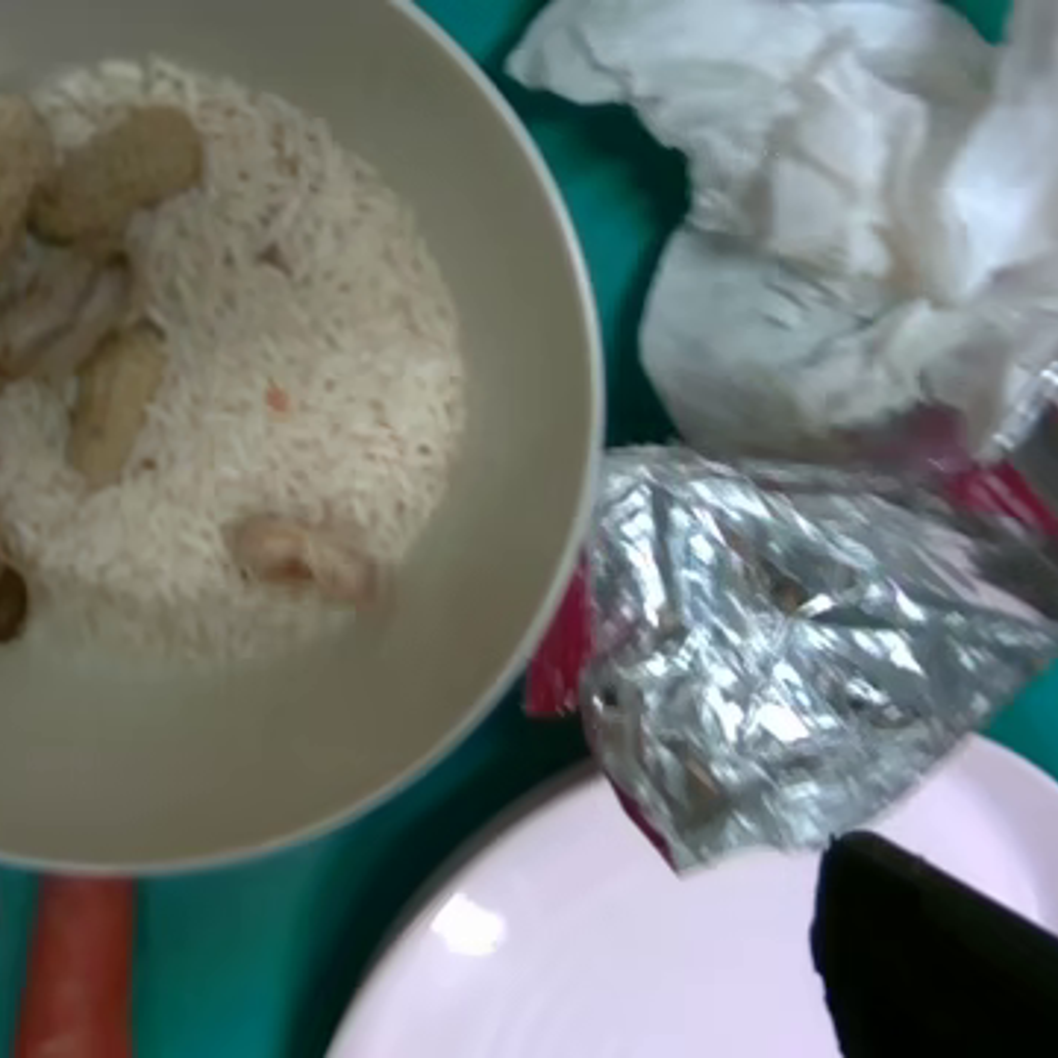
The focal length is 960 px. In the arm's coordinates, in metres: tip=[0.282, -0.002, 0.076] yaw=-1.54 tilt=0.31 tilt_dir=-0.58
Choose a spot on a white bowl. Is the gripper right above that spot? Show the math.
White bowl: pixel (119, 765)
Where the gripper would land: (329, 664)
Offset right in the picture ≈ -0.033 m
Offset up in the picture ≈ -0.014 m
Picture right, in the arm's axes = (cos(yaw), sin(yaw)) = (cos(-1.54), sin(-1.54)) = (0.031, -1.000)
Picture up, in the arm's axes = (-sin(yaw), cos(yaw)) = (1.000, 0.031)
Move = offset right * picture right + offset up * picture up = -0.033 * (0.031, -1.000) + (-0.014) * (1.000, 0.031) = (-0.015, 0.033) m
Target = tip + move = (0.282, -0.002) + (-0.015, 0.033) = (0.267, 0.031) m
Length of the move = sqrt((-0.015)^2 + 0.033^2) = 0.036 m
Lined up (within 0.02 m)? 0.036 >= 0.02, so no
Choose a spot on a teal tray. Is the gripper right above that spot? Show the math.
Teal tray: pixel (263, 930)
Where the gripper would land: (329, 664)
Offset right in the picture ≈ -0.012 m
Offset up in the picture ≈ -0.062 m
Picture right, in the arm's axes = (cos(yaw), sin(yaw)) = (cos(-1.54), sin(-1.54)) = (0.031, -1.000)
Picture up, in the arm's axes = (-sin(yaw), cos(yaw)) = (1.000, 0.031)
Move = offset right * picture right + offset up * picture up = -0.012 * (0.031, -1.000) + (-0.062) * (1.000, 0.031) = (-0.062, 0.010) m
Target = tip + move = (0.282, -0.002) + (-0.062, 0.010) = (0.220, 0.008) m
Length of the move = sqrt((-0.062)^2 + 0.010^2) = 0.063 m
Lined up (within 0.02 m)? 0.063 >= 0.02, so no
